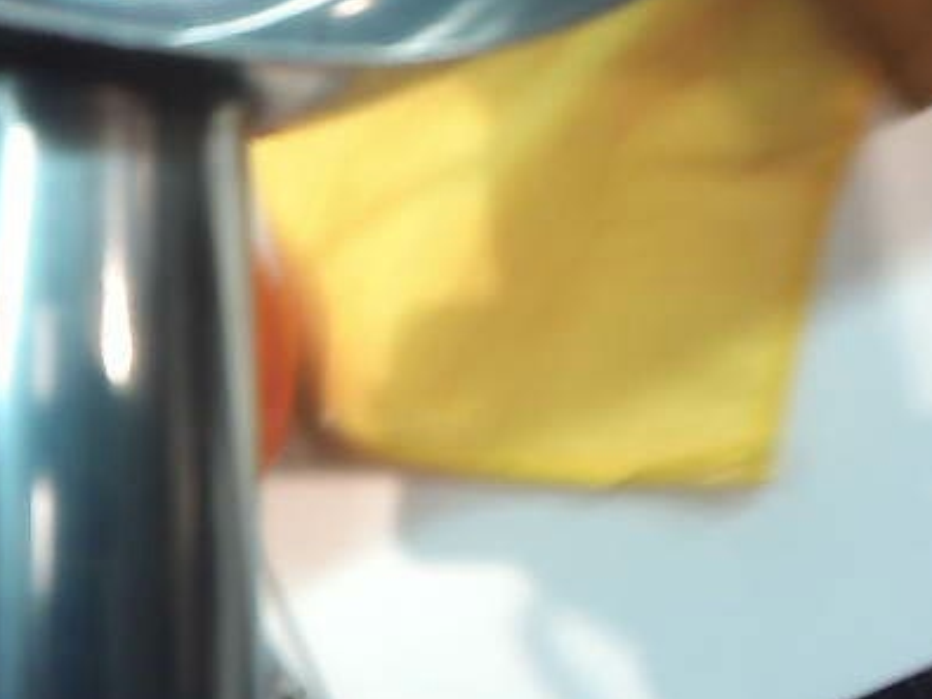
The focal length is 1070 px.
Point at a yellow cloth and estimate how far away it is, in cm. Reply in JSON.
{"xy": [553, 242], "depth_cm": 25.4}
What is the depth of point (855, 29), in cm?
23.6
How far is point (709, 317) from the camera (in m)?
0.254
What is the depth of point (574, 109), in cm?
24.9
